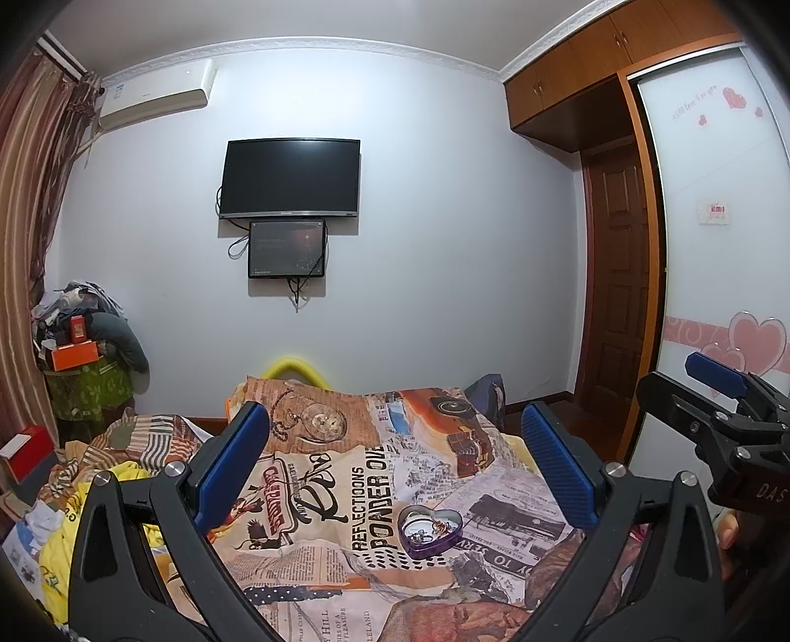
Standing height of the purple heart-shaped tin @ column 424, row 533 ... 22 mm
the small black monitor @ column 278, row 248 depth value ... 1392 mm
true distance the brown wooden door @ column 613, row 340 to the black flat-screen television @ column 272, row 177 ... 2356 mm
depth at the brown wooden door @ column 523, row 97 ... 1526 mm
